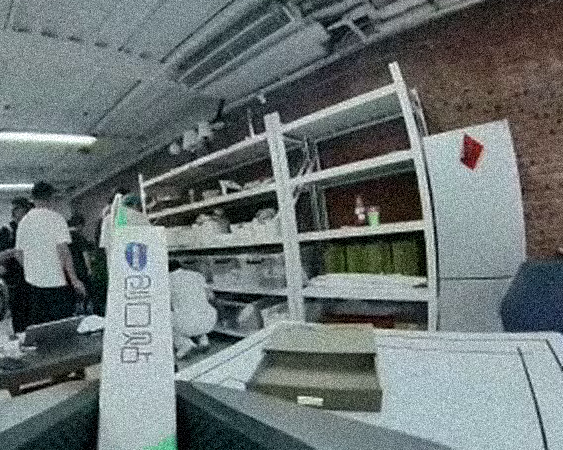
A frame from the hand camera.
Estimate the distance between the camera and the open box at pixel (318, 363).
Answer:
0.65 m.
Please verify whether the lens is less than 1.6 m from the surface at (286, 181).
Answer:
No.
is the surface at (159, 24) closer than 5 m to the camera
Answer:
Yes.
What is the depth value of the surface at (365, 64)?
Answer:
2.63 m.
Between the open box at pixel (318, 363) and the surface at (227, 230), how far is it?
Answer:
2.38 m.
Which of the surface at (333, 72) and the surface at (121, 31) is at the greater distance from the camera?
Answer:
The surface at (333, 72).
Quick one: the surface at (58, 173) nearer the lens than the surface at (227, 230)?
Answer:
No.
